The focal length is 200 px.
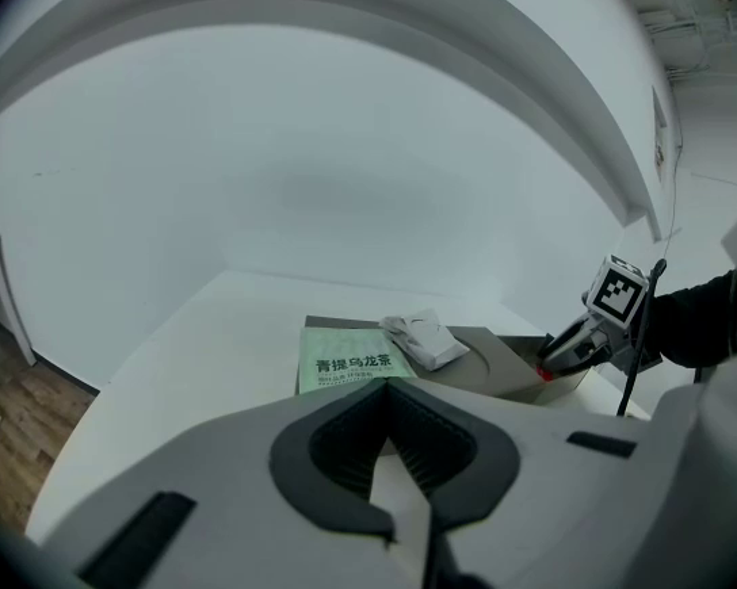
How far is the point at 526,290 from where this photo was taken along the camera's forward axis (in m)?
0.616

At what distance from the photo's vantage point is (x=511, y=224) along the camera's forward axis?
495 millimetres

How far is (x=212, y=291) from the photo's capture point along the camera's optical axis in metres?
0.321

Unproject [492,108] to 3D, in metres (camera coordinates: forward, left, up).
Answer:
(0.348, -0.311, 0.474)

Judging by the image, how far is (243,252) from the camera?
16.21 inches

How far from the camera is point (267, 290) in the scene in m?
0.372

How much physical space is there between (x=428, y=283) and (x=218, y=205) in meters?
0.530

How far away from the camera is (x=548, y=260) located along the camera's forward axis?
0.584 meters

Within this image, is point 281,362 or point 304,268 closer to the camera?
point 281,362

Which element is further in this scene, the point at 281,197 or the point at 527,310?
the point at 527,310

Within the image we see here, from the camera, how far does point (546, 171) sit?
44.0 cm

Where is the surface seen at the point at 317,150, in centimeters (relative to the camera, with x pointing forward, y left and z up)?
(35.2, 10.7, 28.7)

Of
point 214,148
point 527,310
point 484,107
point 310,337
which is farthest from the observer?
point 527,310

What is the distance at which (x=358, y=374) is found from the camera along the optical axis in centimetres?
14.3

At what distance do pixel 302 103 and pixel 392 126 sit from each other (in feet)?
0.628

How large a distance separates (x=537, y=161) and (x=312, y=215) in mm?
665

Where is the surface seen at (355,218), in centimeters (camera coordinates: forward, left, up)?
(42.5, 2.9, 16.4)

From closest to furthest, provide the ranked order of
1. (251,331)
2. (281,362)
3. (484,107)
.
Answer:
(281,362) < (251,331) < (484,107)

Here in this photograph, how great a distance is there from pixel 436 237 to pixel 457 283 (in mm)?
154

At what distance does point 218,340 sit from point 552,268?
0.976 m

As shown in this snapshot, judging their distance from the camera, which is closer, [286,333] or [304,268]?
[286,333]

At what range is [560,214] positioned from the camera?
0.513m

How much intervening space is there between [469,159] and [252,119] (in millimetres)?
494
